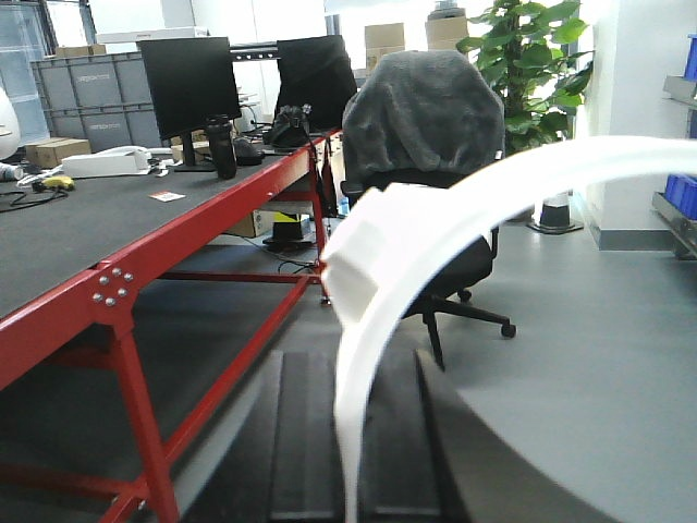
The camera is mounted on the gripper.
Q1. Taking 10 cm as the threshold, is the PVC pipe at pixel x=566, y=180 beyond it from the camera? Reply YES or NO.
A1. NO

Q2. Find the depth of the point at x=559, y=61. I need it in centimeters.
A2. 293.1 cm

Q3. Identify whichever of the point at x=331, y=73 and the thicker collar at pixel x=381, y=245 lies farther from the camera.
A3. the point at x=331, y=73

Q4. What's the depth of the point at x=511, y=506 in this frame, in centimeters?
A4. 6.3 cm

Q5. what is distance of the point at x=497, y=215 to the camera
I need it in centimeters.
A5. 8.9 cm

